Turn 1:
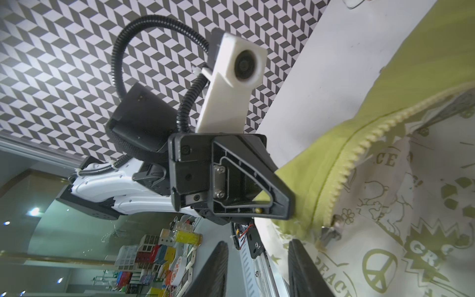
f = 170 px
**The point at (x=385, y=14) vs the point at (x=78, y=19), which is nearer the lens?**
the point at (x=385, y=14)

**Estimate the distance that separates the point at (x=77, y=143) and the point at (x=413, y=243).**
81 centimetres

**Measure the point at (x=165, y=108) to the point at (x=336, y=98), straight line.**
30 centimetres

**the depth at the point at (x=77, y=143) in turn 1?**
53 centimetres

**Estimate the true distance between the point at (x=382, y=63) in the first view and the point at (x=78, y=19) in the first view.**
67 centimetres

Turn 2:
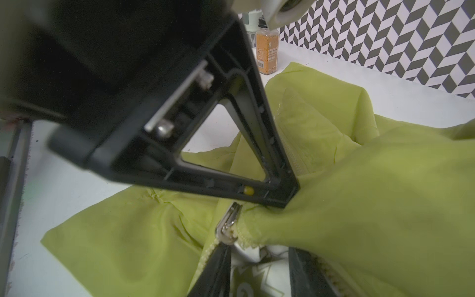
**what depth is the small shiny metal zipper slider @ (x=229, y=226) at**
9 centimetres

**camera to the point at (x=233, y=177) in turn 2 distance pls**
7 centimetres

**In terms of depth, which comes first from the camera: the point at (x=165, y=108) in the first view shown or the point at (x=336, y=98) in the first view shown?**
the point at (x=165, y=108) in the first view shown

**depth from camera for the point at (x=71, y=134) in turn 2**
4 centimetres

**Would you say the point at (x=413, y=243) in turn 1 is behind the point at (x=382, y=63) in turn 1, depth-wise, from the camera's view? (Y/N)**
N

